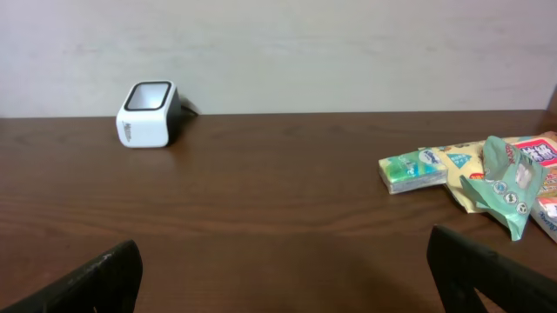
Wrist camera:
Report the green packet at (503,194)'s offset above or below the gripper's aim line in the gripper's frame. 4.0 inches down
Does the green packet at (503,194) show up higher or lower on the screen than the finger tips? higher
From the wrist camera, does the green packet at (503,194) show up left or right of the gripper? right
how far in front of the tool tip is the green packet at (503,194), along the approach approx. 7.9 inches
